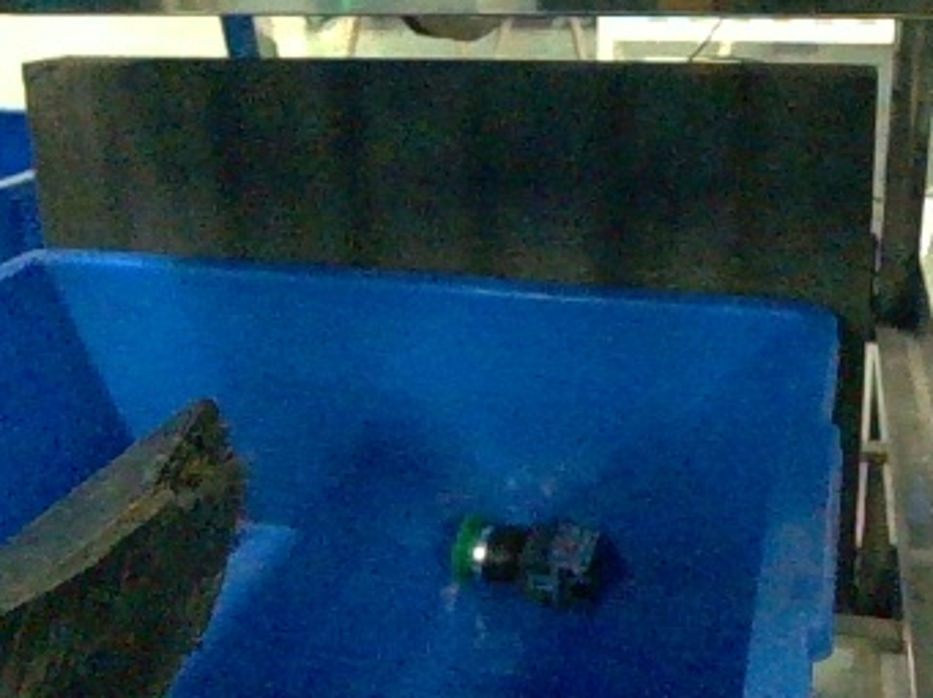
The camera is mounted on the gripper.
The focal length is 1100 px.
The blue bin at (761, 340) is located 44.9 cm from the end effector's fingertips.
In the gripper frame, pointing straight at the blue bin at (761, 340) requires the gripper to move down.
